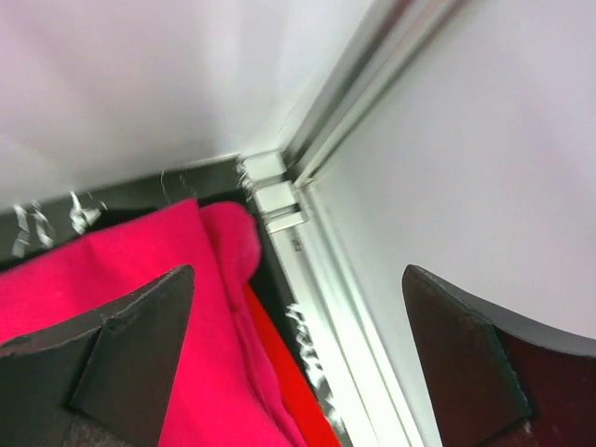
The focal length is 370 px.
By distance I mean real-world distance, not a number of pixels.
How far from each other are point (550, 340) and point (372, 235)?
8.53 inches

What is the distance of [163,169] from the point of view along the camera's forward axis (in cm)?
27.5

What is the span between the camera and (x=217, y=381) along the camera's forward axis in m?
0.183

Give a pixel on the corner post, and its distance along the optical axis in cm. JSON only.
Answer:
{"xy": [372, 65], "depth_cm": 20.9}

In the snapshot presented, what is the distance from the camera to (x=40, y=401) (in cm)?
6.3

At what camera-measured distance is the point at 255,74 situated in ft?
0.671

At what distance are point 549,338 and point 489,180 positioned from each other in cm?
12.4

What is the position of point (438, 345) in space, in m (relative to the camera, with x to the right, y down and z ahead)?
(0.043, 0.037, 0.115)

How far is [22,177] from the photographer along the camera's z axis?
0.693 feet

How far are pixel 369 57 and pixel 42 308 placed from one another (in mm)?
223

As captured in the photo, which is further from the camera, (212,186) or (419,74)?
(212,186)

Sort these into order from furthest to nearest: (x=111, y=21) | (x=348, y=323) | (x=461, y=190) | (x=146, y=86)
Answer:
1. (x=348, y=323)
2. (x=461, y=190)
3. (x=146, y=86)
4. (x=111, y=21)

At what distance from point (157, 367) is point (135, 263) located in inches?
3.93

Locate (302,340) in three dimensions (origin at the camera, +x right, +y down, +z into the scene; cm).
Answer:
(0.0, 8.6, 27.9)

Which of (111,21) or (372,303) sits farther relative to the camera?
(372,303)

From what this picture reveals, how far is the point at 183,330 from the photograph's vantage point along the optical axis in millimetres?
137

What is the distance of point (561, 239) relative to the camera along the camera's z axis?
16.0 cm

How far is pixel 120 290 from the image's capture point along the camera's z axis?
195mm
